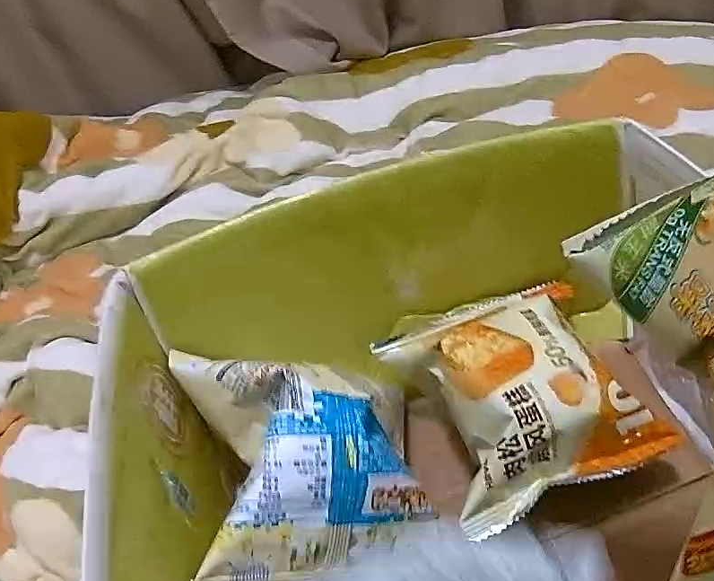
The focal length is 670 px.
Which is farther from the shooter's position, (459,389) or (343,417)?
(459,389)

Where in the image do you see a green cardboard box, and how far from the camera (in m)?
(353,254), 0.302 m

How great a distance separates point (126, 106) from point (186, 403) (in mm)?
1206

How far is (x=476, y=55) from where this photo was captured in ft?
3.510

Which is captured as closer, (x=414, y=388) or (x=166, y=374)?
(x=166, y=374)

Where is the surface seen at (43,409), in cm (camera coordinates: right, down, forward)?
(-31.5, 10.5, 61.1)

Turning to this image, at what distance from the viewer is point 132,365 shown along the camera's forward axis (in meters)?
0.244

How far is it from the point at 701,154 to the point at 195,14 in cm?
92.0

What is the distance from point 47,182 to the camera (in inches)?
36.96

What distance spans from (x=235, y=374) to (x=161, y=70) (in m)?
1.184

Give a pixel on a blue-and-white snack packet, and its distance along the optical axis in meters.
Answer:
(319,478), 0.226 meters

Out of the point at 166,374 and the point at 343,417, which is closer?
the point at 343,417

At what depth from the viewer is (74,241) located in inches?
36.38

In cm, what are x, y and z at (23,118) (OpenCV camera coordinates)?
(-52.4, -30.1, 95.7)

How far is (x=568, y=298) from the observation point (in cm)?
32.3

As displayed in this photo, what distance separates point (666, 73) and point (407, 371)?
88.4 cm

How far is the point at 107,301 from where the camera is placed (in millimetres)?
255

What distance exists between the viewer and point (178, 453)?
0.252m

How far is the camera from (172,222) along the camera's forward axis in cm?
89.9
